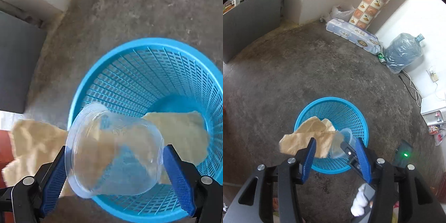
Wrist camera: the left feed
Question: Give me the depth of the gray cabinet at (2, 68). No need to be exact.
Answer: about 722 millimeters

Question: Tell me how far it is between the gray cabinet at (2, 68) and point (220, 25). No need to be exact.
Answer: about 996 millimeters

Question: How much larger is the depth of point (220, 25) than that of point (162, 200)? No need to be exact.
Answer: about 119 millimeters

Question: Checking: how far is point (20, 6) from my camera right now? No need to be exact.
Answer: about 747 millimeters

